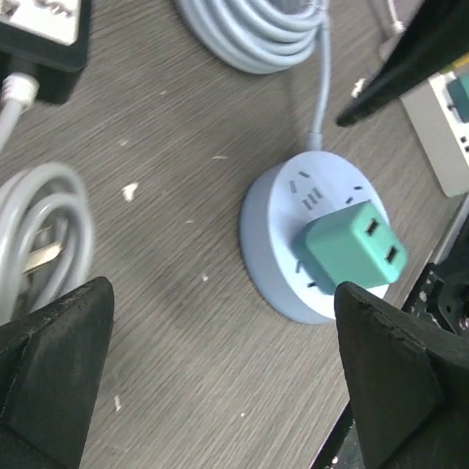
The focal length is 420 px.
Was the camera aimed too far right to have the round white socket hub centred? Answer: no
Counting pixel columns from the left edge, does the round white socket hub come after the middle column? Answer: yes
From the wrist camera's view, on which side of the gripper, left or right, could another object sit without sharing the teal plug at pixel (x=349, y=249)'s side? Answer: left
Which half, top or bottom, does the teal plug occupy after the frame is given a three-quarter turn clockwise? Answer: top
